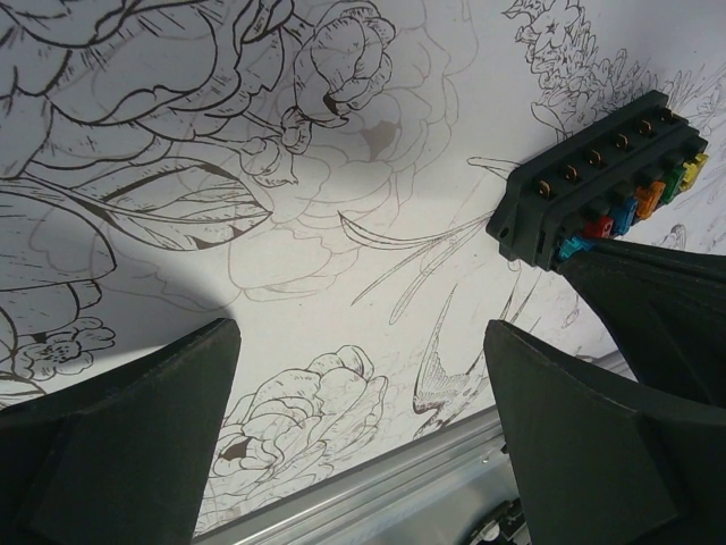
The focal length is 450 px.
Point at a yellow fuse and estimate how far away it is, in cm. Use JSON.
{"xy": [694, 167], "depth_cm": 20.2}
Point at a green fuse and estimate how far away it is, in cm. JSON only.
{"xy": [674, 178], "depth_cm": 19.8}
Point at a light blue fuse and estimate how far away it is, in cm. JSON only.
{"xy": [575, 243], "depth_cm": 18.3}
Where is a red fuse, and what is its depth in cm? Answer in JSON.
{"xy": [596, 229], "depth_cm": 18.6}
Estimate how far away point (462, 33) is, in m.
0.13
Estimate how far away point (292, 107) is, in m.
0.12
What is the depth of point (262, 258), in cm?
14.1
